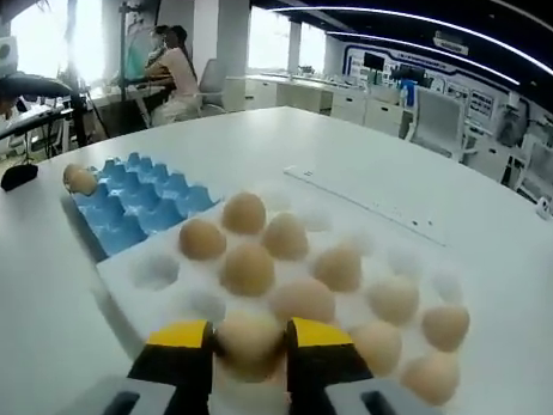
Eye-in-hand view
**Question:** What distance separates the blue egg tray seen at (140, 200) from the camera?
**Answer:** 28.3 centimetres

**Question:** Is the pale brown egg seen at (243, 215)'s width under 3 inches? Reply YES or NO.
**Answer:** YES

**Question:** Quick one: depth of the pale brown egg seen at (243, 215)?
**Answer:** 22.9 centimetres

